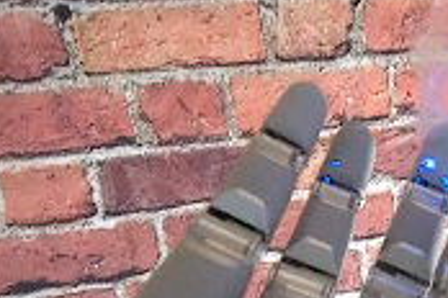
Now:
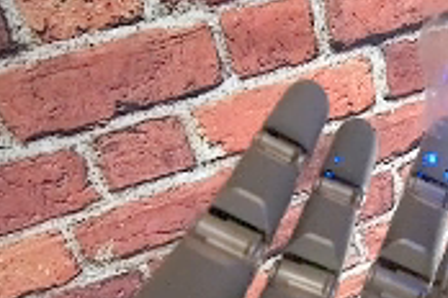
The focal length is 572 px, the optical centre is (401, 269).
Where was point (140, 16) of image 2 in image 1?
hidden
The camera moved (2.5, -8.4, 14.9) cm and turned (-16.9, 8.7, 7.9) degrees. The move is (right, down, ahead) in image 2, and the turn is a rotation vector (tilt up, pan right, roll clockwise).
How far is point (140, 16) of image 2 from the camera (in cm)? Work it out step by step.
Match in image 1: hidden, so can't triangulate
Depth by eye ≈ 47.3 cm
